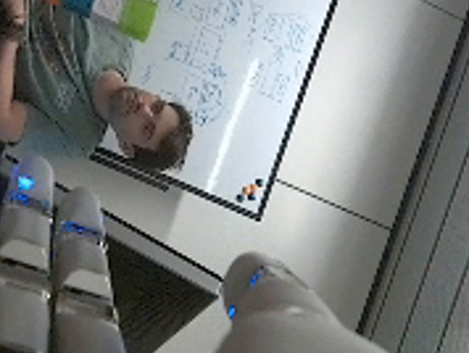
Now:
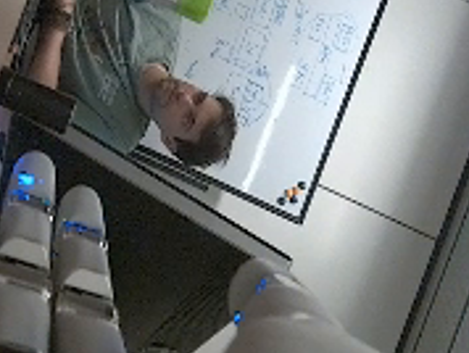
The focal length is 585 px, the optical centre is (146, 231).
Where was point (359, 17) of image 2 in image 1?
[311, 16]
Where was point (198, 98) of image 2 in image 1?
[157, 108]
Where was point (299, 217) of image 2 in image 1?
[257, 214]
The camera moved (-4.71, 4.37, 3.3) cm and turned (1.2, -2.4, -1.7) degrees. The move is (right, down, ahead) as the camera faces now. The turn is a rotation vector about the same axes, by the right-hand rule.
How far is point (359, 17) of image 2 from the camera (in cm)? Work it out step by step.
Match in image 1: (311, 16)
Lens distortion: small, but non-square pixels can throw off triangulation
Depth ≈ 207.0 cm
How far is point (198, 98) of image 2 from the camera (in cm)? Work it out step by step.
Match in image 1: (157, 108)
Lens distortion: small, but non-square pixels can throw off triangulation
Depth ≈ 162.7 cm
